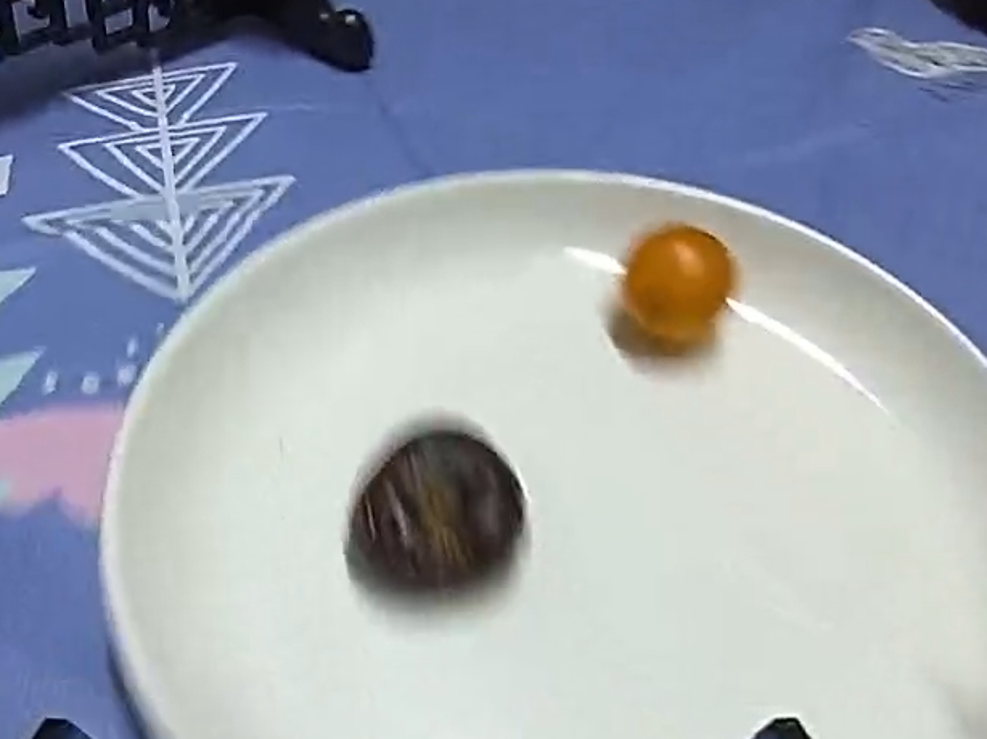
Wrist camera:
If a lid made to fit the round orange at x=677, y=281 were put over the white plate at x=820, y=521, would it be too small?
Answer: yes
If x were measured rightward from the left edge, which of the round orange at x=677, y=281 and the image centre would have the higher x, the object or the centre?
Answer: the object
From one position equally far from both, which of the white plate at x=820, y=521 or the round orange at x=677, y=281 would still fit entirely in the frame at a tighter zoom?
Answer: the round orange
